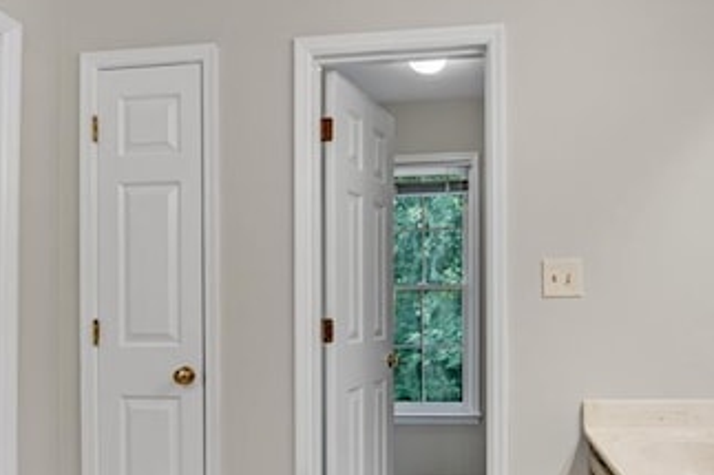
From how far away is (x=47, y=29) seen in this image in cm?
269

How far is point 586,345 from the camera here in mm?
2391

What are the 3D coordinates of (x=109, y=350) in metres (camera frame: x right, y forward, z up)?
(-0.93, 2.65, -0.43)

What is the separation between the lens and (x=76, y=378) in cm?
266

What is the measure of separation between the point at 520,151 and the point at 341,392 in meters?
1.13

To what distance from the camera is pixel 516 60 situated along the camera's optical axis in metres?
2.50

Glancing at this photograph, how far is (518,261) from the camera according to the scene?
8.02 feet

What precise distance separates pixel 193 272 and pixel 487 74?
1276 mm

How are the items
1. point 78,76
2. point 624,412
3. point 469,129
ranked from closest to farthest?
point 624,412 → point 78,76 → point 469,129

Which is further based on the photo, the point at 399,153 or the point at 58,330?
the point at 399,153

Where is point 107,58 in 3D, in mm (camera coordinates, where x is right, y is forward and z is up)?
(-946, 2740, 672)

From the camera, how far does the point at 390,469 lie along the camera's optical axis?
132 inches

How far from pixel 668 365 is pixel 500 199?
79 cm

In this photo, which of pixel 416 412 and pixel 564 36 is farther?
pixel 416 412

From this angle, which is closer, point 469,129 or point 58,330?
point 58,330

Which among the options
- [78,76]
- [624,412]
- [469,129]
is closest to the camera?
[624,412]

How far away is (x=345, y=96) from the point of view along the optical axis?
285cm

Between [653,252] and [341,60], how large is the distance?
1.28 metres

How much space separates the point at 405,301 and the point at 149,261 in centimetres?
230

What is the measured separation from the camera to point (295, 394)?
8.31 feet

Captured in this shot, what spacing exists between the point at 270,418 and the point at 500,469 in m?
0.83

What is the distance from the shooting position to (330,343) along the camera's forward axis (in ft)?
8.75

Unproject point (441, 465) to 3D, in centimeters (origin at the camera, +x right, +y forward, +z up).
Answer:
(53, 441, -144)
